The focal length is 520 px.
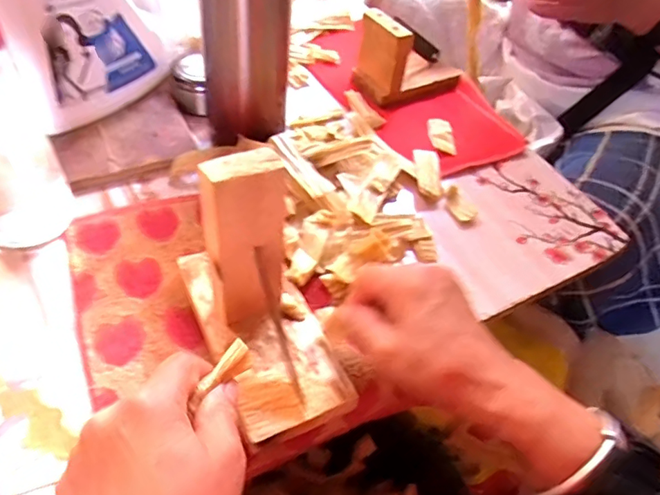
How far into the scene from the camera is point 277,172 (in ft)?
0.936

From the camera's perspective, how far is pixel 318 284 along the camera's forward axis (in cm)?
40.0

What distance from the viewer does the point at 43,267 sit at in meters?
0.387

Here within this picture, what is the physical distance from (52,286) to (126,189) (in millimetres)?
108

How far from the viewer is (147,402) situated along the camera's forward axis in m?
0.239

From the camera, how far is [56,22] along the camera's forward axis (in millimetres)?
396

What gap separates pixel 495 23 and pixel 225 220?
71.2 centimetres

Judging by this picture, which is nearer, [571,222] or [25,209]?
[25,209]

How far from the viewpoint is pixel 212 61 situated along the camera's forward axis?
0.434 metres

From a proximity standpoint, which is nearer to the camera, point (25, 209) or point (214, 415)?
point (214, 415)

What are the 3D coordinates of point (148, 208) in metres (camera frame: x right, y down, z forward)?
(-0.148, -0.032, 0.429)

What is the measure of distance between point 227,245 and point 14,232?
20.5 centimetres

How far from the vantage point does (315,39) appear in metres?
0.630

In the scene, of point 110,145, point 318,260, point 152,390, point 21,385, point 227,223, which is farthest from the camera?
point 110,145

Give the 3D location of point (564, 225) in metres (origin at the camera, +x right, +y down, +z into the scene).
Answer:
(0.211, -0.020, 0.472)

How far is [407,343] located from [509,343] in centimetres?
33.1

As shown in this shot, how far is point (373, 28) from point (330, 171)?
0.161 m

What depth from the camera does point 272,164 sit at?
0.285m

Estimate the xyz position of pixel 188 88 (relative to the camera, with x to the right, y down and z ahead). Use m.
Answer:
(-0.137, -0.154, 0.507)

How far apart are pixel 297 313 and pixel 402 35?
300 mm

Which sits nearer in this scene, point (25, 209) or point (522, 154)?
point (25, 209)

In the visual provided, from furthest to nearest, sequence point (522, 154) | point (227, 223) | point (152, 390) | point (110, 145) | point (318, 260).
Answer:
point (522, 154)
point (110, 145)
point (318, 260)
point (227, 223)
point (152, 390)

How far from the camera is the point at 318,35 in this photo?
63.1cm
